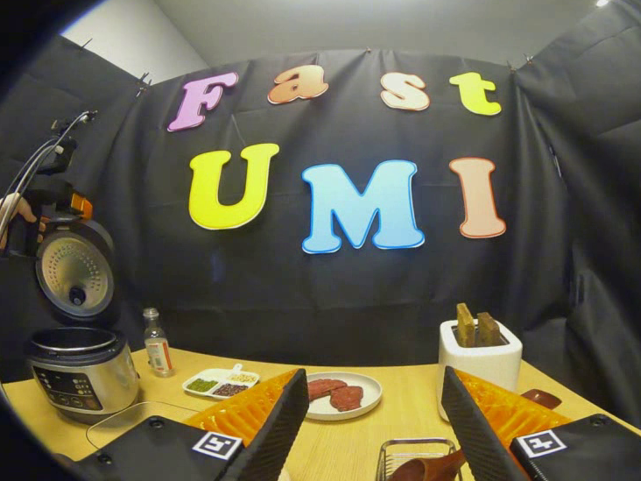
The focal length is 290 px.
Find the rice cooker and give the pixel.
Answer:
(80,372)

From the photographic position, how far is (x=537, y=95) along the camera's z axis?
76.7 cm

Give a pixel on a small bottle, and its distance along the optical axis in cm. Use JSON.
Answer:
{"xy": [158, 344], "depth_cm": 55.9}

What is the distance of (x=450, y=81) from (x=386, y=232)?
80.0cm

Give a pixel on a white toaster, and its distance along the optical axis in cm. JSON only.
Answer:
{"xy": [480, 364], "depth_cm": 30.6}

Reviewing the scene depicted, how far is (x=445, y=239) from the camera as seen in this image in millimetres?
749

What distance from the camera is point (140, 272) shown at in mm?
827

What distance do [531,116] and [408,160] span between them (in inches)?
24.70

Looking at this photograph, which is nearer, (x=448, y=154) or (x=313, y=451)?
(x=313, y=451)

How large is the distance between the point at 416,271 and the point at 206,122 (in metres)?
0.938

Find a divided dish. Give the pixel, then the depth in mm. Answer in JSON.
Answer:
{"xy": [220, 383], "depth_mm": 536}

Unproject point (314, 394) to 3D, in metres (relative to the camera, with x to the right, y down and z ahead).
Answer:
(-0.026, 0.340, 0.477)

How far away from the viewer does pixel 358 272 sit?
759 mm

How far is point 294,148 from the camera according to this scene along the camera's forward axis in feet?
2.790

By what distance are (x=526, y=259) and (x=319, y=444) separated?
0.812 metres

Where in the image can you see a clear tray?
(128, 420)

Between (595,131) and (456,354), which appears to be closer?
(456,354)

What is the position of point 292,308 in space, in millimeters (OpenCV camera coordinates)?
(-84, 214, 763)

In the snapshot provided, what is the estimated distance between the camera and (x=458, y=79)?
90.2cm

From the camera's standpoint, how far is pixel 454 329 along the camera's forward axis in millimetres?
440

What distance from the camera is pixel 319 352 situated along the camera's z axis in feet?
2.403
